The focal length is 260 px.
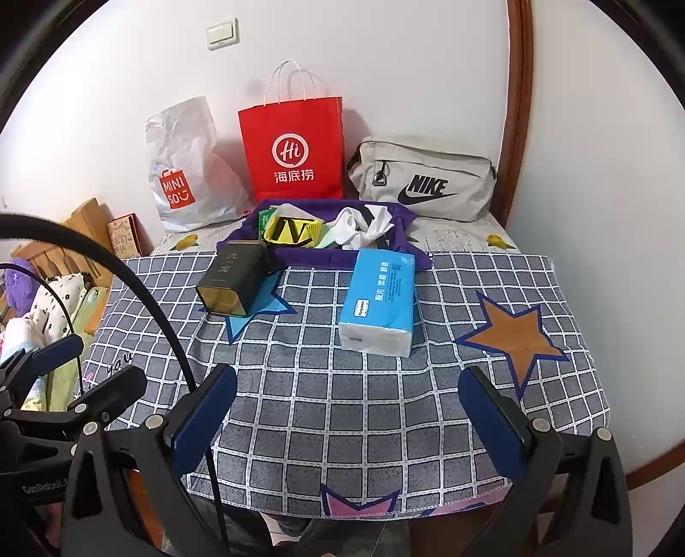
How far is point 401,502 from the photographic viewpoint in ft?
0.66

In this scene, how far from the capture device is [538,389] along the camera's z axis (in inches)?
10.69

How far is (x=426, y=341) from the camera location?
33.7 centimetres

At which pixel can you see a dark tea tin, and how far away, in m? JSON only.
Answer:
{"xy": [233, 278], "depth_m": 0.356}

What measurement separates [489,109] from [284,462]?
899 mm

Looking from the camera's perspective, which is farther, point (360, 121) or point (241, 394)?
point (360, 121)

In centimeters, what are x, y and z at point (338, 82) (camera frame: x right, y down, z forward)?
(-2.6, -53.0, 51.2)

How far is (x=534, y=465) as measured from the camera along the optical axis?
46 millimetres

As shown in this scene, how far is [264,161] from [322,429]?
56.4 centimetres

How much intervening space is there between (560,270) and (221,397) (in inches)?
27.91

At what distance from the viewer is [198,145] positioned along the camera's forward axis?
1.436 feet

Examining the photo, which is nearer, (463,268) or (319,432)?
(319,432)

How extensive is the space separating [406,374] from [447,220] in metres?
0.43

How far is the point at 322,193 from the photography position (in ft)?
1.98

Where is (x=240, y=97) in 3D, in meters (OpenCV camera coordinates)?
(-0.285, -0.514, 0.517)

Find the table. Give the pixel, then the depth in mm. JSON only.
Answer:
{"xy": [342, 411], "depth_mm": 280}

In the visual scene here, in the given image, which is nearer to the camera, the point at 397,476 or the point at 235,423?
the point at 397,476

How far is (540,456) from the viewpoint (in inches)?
1.92

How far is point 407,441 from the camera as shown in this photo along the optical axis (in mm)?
240
